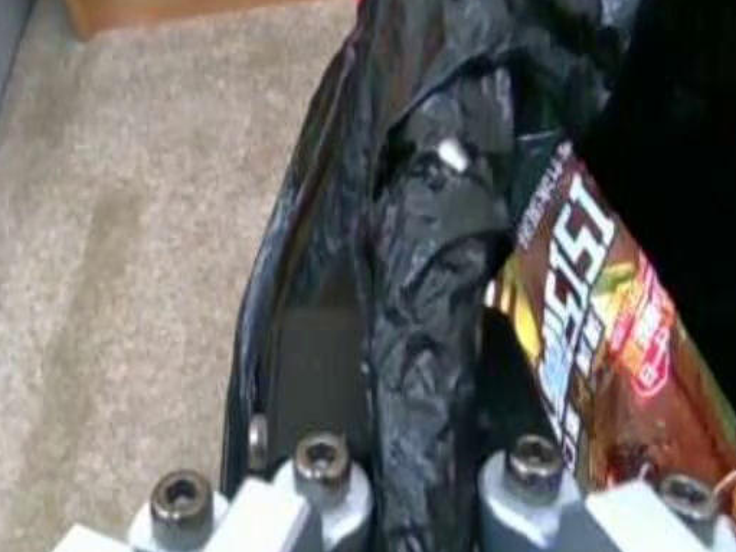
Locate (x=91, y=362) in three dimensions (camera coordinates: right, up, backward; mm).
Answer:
(-204, -48, -507)

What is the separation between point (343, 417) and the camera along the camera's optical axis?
3.97 inches

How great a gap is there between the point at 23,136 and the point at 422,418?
66.9 centimetres

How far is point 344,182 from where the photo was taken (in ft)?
0.39

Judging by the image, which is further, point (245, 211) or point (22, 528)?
point (245, 211)

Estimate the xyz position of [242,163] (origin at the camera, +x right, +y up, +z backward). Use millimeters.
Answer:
(-109, 72, -609)

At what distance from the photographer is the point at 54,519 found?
44.1cm

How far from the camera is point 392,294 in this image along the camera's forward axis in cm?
10.4

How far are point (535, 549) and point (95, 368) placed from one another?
18.46 inches

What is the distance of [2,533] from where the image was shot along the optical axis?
1.442ft

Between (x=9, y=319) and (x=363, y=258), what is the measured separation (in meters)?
0.51

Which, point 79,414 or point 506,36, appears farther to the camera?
point 79,414

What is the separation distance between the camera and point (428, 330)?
10.2 centimetres

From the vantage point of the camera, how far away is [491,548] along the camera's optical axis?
3.74 inches

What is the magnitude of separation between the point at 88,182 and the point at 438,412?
1.922 feet

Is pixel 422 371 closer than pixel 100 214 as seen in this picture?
Yes

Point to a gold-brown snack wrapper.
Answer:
[624, 353]

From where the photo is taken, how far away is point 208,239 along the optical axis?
0.56 metres
